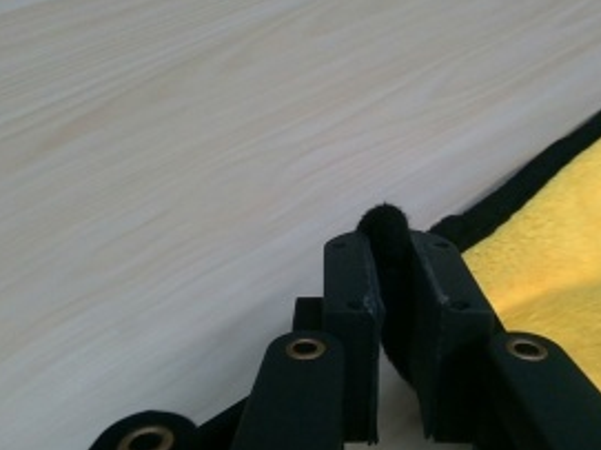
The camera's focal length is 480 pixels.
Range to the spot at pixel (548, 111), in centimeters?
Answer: About 21.6 centimeters
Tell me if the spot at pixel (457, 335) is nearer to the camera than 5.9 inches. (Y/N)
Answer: Y
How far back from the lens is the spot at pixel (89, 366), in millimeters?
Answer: About 156 millimeters
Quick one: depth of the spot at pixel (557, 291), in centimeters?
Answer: About 16.2 centimeters
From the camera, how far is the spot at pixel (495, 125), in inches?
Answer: About 8.3 inches
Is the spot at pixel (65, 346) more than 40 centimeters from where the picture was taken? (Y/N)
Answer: N
